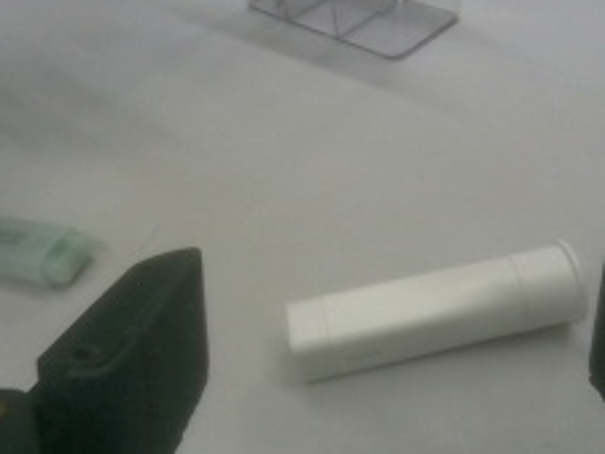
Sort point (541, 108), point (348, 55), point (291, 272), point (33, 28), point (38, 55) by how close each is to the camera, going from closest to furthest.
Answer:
point (291, 272), point (541, 108), point (348, 55), point (38, 55), point (33, 28)

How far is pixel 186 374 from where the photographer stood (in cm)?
8.9

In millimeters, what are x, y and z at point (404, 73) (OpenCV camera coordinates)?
(52, -78, 297)

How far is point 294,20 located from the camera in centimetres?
34.9

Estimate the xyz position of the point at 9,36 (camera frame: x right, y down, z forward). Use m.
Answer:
(-0.190, -0.124, 0.398)

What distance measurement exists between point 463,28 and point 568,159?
12.0 cm

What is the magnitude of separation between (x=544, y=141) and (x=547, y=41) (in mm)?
83

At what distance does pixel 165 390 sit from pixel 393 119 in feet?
0.704

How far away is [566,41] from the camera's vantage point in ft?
0.967

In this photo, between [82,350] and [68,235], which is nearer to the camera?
[82,350]

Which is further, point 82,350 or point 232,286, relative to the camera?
point 232,286

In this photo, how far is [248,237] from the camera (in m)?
0.234

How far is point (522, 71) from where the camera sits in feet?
0.929

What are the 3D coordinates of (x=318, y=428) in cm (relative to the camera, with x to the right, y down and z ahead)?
(0.5, 6.0, 17.2)

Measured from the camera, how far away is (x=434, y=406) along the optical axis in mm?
170

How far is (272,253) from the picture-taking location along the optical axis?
0.739 ft

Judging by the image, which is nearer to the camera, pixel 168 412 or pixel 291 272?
pixel 168 412

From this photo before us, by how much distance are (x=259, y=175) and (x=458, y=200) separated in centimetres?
8.7

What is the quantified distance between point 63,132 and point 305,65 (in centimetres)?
12.9

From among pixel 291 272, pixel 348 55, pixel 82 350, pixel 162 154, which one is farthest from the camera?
pixel 348 55

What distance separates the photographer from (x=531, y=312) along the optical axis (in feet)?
0.554

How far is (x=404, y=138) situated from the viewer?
0.261 m

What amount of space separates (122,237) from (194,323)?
0.163 m
